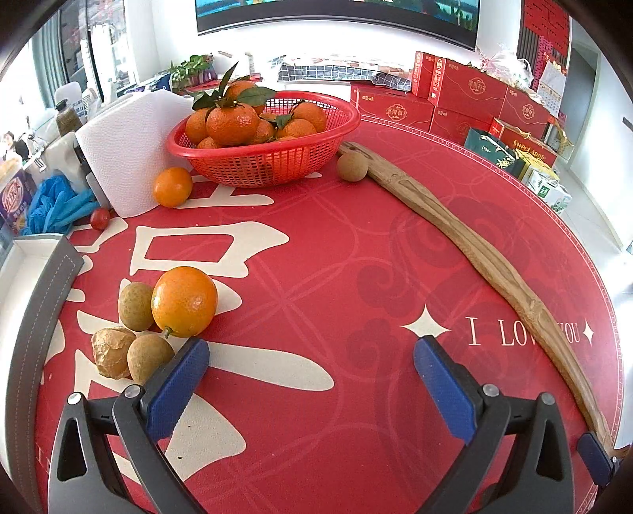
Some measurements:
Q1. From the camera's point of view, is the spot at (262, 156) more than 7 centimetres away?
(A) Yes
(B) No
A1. A

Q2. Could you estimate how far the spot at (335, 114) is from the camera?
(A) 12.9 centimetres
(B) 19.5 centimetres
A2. B

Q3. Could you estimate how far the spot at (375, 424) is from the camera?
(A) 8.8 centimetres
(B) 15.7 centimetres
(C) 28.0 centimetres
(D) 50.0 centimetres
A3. A

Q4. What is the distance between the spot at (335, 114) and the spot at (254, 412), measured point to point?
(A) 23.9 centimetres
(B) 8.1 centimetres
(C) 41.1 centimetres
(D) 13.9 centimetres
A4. A

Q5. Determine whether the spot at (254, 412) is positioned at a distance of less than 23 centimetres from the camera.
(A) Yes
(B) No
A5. A

